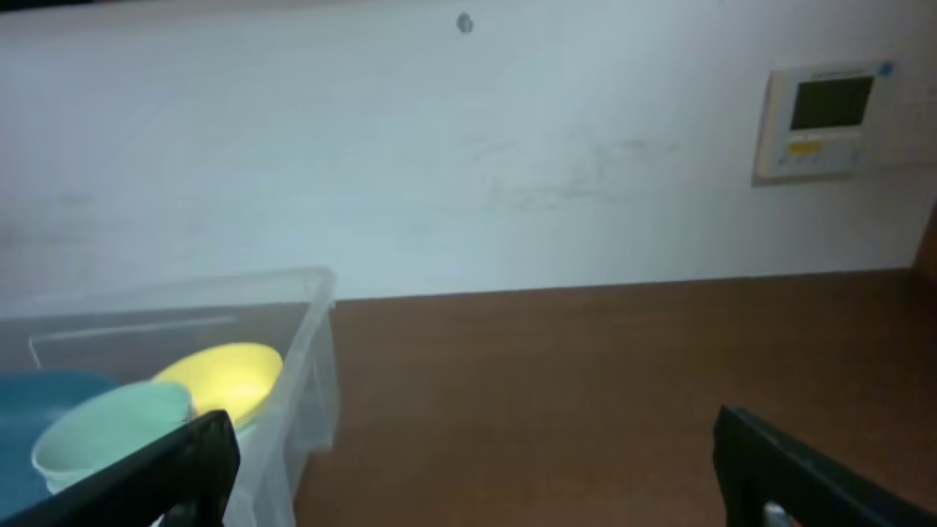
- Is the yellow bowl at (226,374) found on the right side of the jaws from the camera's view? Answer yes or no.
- No
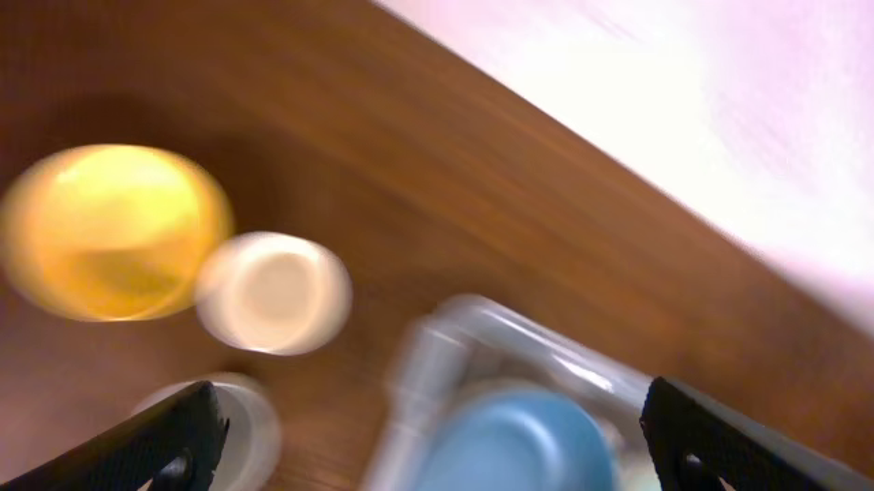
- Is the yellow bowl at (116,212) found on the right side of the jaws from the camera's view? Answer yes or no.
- No
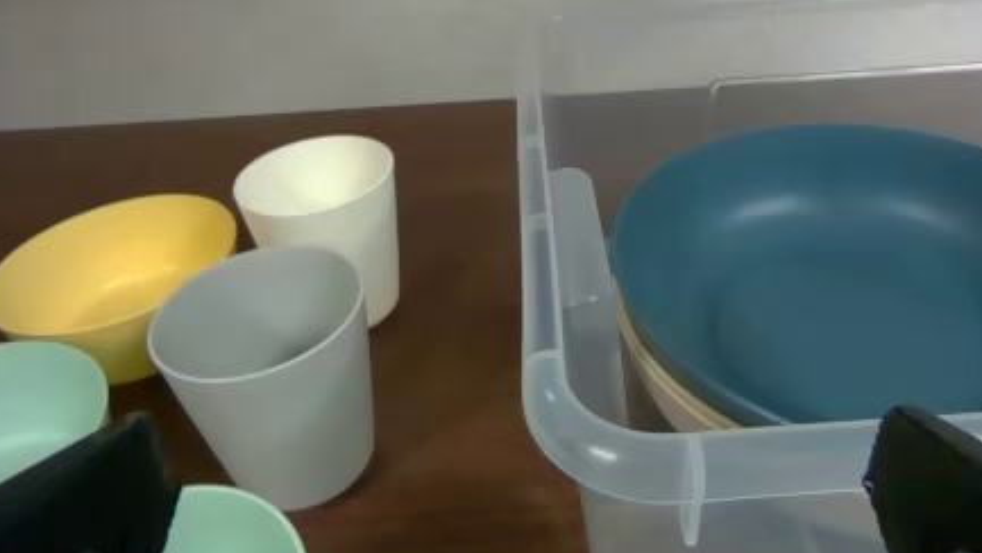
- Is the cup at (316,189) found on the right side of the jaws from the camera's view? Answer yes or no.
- No
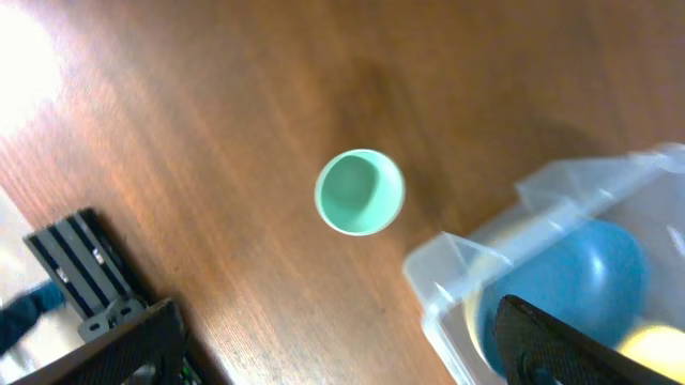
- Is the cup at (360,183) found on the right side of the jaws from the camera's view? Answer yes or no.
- Yes
